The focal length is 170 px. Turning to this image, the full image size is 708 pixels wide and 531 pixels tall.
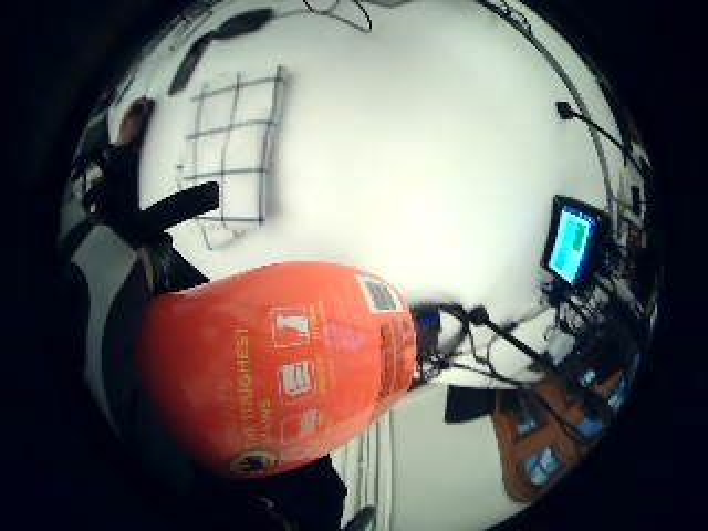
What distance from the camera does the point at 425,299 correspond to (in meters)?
0.22

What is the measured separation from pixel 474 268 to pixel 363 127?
22.3 centimetres

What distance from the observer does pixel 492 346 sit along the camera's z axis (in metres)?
0.27

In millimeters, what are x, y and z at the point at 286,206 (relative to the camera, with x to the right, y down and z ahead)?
(-87, -59, 186)

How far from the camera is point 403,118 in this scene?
139mm

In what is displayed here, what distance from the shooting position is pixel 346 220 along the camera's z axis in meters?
0.19

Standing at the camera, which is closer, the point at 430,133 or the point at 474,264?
the point at 430,133

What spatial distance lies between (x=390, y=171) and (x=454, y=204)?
8.3 centimetres

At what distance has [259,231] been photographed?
19.9 centimetres

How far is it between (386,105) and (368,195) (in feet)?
0.34

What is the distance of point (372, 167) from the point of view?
0.16 metres

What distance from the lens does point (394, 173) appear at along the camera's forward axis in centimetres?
16.4

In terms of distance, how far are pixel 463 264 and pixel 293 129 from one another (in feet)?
0.87

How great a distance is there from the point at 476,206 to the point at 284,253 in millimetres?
249

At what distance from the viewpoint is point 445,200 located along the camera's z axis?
171 mm

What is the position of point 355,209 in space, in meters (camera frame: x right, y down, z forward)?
(-0.005, -0.052, 0.183)

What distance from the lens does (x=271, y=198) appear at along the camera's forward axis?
0.597 feet

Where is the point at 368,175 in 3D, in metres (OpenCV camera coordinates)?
(0.010, -0.085, 0.168)

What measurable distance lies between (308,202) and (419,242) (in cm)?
13.8
